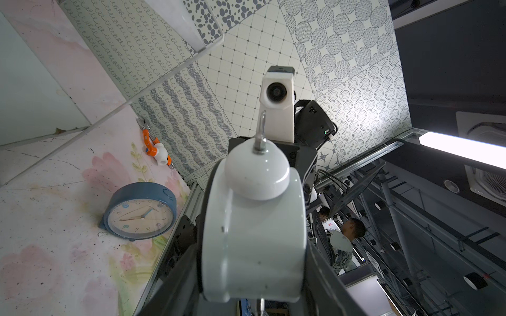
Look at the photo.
Q: Quick sanity check: is the blue clock closer than 20cm to the end effector tips? Return a boolean.
A: false
